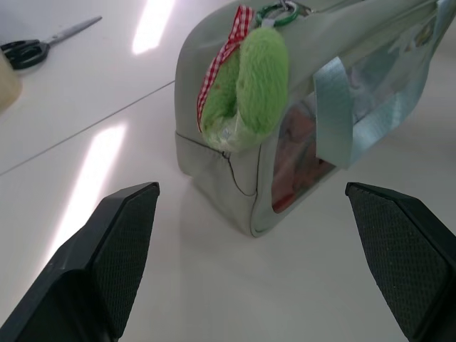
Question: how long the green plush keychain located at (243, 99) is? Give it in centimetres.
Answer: Roughly 7.0 centimetres at its longest.

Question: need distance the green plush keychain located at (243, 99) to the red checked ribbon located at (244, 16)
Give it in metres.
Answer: roughly 0.049 metres

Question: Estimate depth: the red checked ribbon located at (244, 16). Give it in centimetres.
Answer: About 13.4 centimetres.

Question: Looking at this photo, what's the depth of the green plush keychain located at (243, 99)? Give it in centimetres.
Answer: 11.5 centimetres, roughly.

